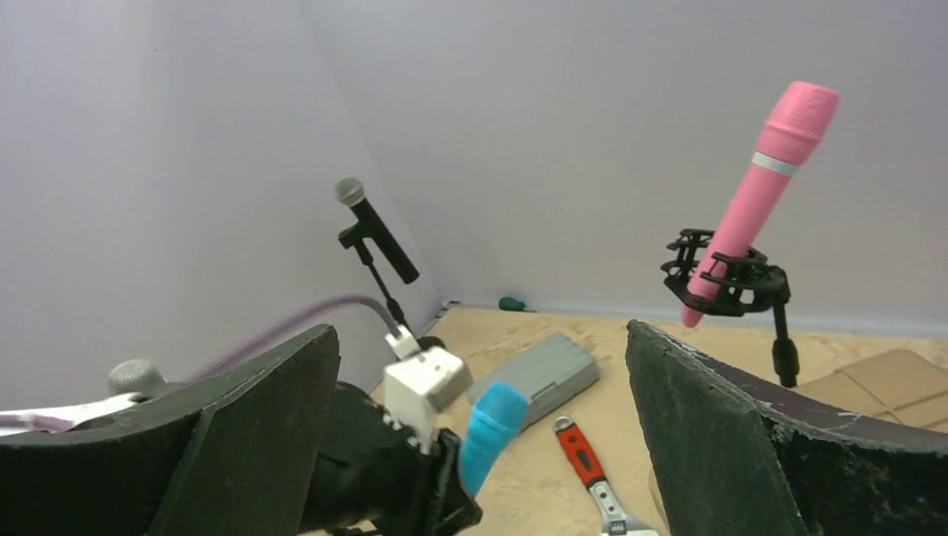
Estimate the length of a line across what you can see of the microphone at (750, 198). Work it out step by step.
Physical size: about 19.7 cm
Opposite edges: (691, 293), (821, 86)
Size in pixels = sqrt((821 - 691)^2 + (293 - 86)^2) = 244 px
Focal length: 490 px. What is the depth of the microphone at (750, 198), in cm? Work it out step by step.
Depth = focal length * physical size / size in pixels = 490 * 19.7 / 244 = 39.6 cm
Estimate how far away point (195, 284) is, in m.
0.80
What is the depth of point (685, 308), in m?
0.47
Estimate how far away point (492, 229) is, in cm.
98.7
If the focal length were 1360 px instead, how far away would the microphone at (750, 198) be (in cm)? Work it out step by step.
Depth = focal length * physical size / size in pixels = 1360 * 19.7 / 244 = 109.8 cm
